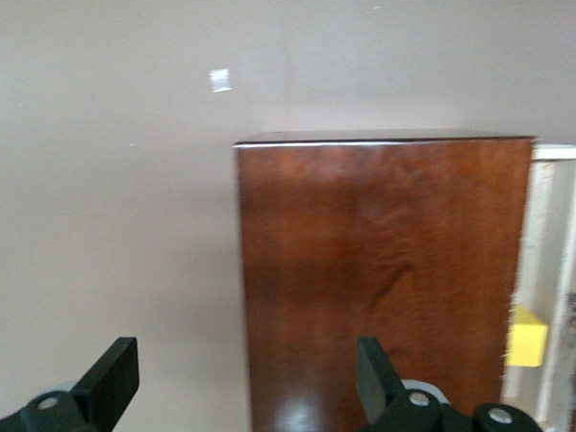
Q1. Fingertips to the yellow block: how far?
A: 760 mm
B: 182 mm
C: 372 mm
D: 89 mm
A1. C: 372 mm

